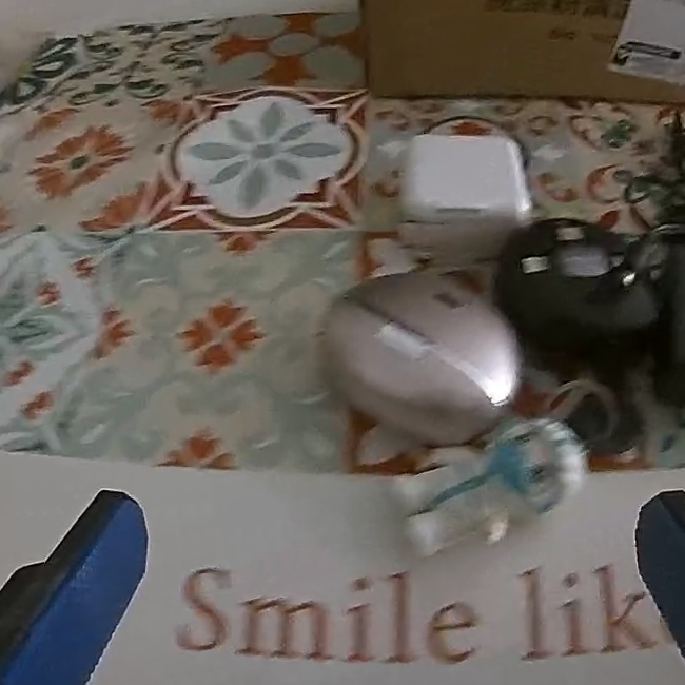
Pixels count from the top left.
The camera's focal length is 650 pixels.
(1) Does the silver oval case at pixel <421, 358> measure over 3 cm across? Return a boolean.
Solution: true
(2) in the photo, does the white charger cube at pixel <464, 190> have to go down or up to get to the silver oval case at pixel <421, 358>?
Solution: down
